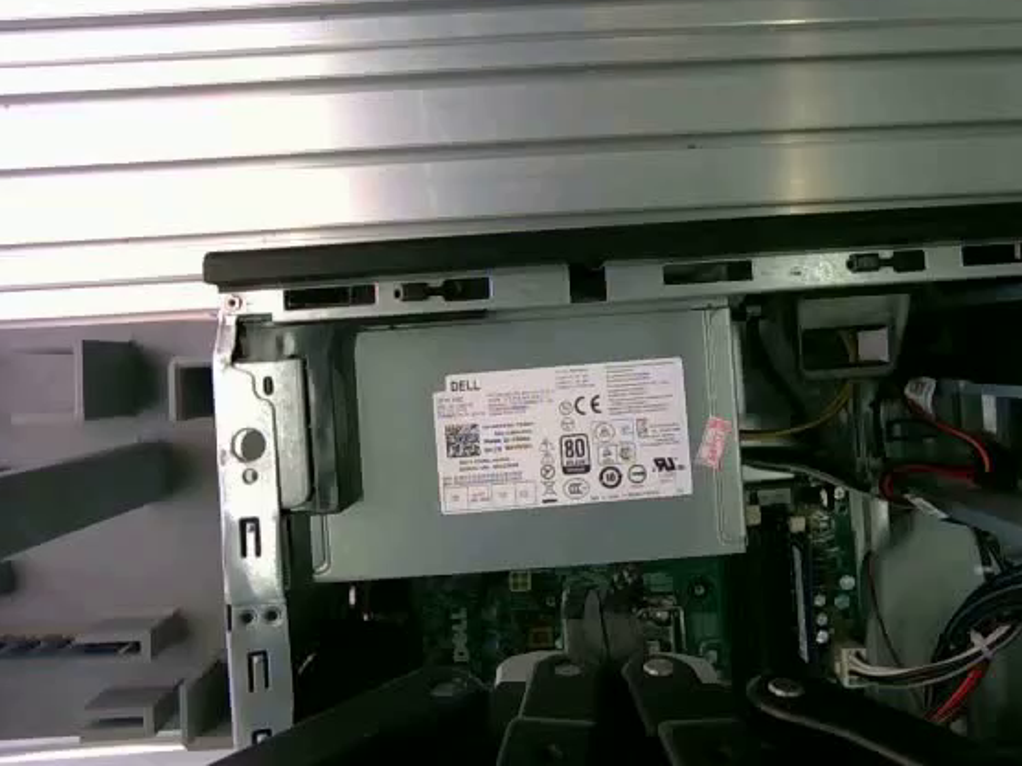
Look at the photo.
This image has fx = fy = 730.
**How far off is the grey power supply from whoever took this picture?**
~22.3 centimetres

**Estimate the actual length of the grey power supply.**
~11.2 centimetres

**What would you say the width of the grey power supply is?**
~7.7 centimetres

